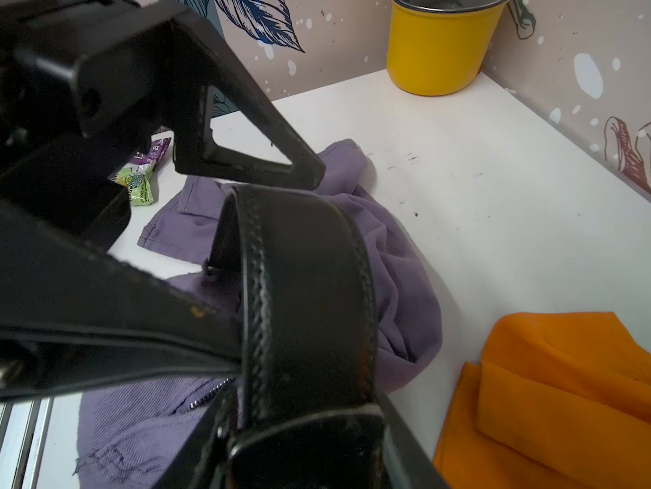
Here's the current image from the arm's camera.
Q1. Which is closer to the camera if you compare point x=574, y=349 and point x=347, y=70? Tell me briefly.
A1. It's point x=574, y=349.

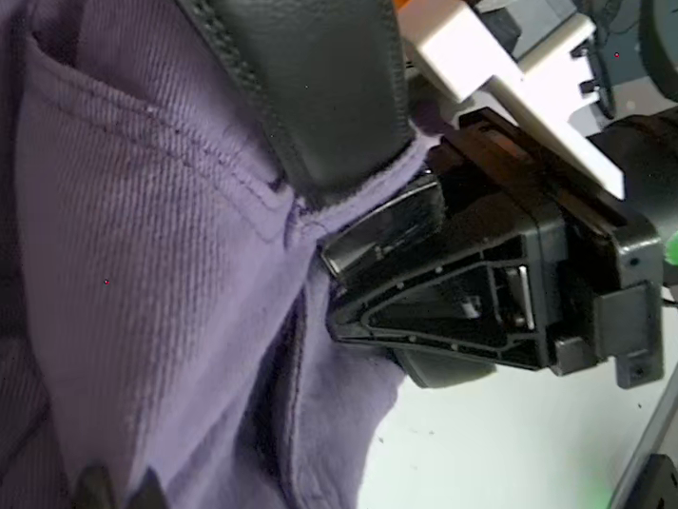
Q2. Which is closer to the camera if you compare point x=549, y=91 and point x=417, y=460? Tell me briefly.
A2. It's point x=549, y=91.

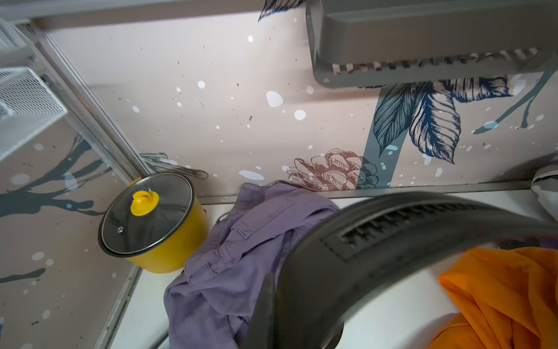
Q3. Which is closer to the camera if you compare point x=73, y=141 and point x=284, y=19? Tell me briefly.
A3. It's point x=284, y=19.

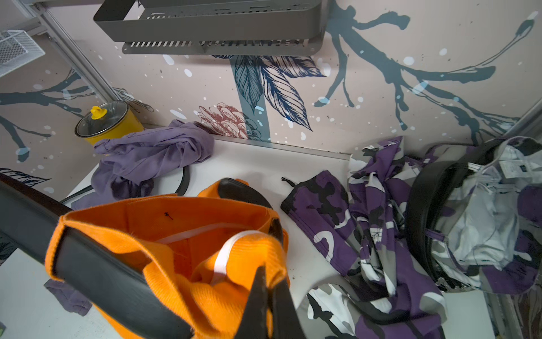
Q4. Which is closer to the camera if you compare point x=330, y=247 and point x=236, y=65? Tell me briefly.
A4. It's point x=330, y=247.

